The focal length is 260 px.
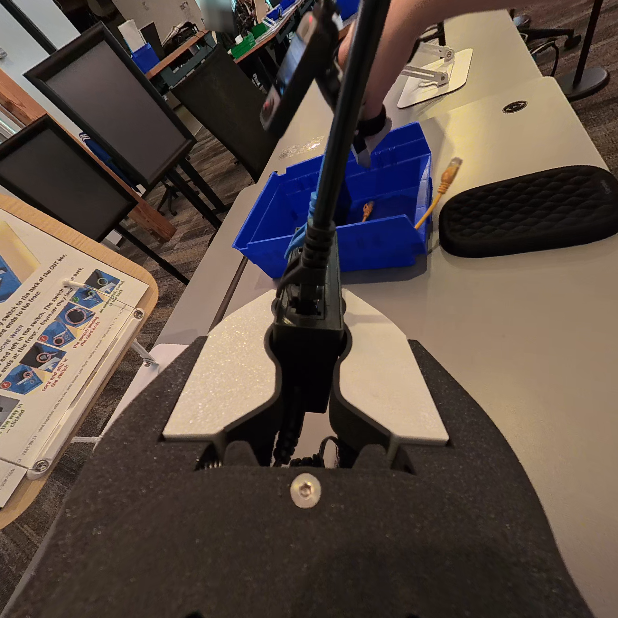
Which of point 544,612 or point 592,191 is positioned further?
point 592,191

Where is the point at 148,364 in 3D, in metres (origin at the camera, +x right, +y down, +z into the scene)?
(-0.307, 0.107, 0.496)

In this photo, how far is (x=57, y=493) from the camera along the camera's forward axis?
152.2cm

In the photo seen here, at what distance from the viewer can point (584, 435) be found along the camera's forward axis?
21.0 centimetres

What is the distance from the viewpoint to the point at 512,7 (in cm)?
23.7

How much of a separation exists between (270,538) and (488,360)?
0.298m

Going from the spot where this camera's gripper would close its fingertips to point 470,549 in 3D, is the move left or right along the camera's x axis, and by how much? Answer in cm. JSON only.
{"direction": "right", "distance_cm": 2.7}

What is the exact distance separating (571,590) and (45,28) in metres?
6.507

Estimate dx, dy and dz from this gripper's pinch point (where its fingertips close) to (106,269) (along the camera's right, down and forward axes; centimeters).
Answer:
(-29.0, -4.9, 22.8)

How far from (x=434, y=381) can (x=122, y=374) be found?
231.9 cm

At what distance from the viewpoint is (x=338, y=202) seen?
18.37 inches

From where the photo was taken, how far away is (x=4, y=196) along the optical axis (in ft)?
1.049

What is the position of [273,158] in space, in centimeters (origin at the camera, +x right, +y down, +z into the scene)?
(-13.2, -55.8, 96.3)

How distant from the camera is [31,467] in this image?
0.273 metres

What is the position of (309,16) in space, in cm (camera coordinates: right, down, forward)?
(0.0, -28.8, 25.5)

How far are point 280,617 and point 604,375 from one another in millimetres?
321

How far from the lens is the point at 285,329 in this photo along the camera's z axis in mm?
87

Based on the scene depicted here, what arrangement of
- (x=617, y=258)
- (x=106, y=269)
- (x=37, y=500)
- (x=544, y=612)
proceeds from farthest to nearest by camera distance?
(x=37, y=500), (x=106, y=269), (x=617, y=258), (x=544, y=612)

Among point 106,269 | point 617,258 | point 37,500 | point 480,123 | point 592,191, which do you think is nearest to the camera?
point 617,258

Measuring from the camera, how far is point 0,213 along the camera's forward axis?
1.026 ft

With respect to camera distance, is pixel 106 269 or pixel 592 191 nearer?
pixel 592 191

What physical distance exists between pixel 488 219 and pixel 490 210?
0.060 ft

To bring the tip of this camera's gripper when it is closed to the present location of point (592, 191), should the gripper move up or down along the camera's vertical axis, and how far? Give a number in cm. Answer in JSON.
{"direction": "up", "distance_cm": 12.8}

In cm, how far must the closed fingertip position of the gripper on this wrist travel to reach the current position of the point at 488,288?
27.3

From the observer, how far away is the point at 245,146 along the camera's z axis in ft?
3.672

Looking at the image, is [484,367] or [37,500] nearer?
[484,367]

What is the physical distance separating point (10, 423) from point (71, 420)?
51mm
